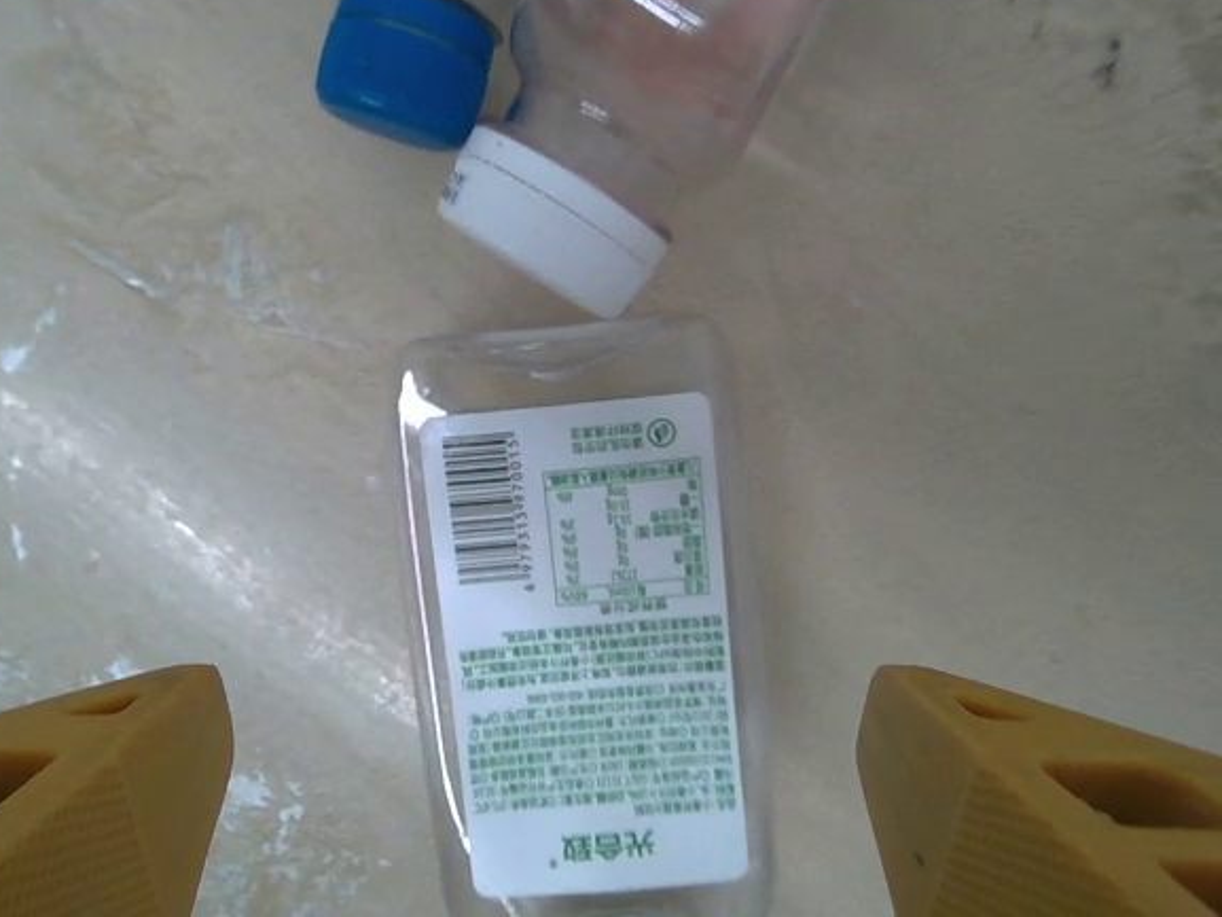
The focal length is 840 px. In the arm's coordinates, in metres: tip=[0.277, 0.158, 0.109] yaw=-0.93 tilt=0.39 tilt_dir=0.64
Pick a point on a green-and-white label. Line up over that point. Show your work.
Green-and-white label: at (587, 642)
Going straight down, the gripper lands at: (547, 567)
Error right in the picture ≈ 0.007 m
Error up in the picture ≈ -0.014 m
Picture right, in the arm's axes = (cos(yaw), sin(yaw)) = (cos(-0.93), sin(-0.93)) = (0.598, -0.802)
Picture up, in the arm's axes = (-sin(yaw), cos(yaw)) = (0.802, 0.598)
Move = error right × picture right + error up × picture up = 0.007 × (0.598, -0.802) + (-0.014) × (0.802, 0.598) = (-0.007, -0.014) m
Goal = tip + move = (0.277, 0.158) + (-0.007, -0.014) = (0.270, 0.144) m
Distance to move = √((-0.007)² + (-0.014)²) = 0.016 m
Lined up already (within 0.02 m)? 0.016 < 0.02, so yes
